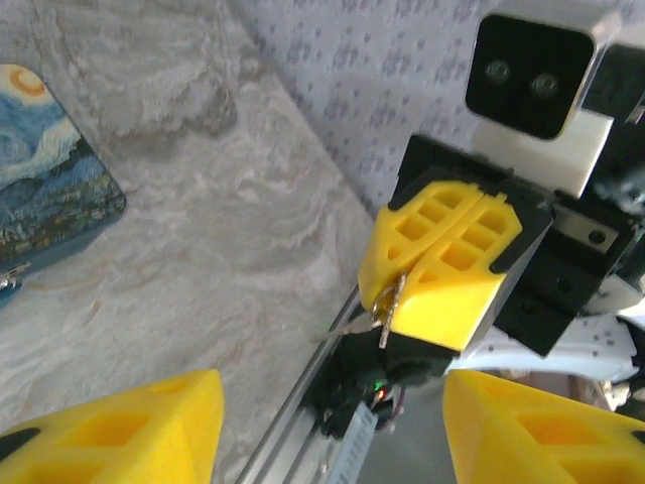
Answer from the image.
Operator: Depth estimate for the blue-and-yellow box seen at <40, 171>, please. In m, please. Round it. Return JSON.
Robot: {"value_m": 0.26}
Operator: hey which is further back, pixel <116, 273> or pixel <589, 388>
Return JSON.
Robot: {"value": "pixel <589, 388>"}
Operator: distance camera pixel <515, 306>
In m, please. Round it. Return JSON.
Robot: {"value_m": 0.18}
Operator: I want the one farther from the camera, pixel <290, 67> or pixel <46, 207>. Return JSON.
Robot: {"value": "pixel <290, 67>"}
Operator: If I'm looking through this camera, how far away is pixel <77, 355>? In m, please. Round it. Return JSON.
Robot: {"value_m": 0.30}
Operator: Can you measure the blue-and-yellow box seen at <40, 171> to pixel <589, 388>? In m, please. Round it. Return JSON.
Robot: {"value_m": 0.79}
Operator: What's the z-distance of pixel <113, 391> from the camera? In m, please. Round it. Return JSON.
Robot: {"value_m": 0.31}
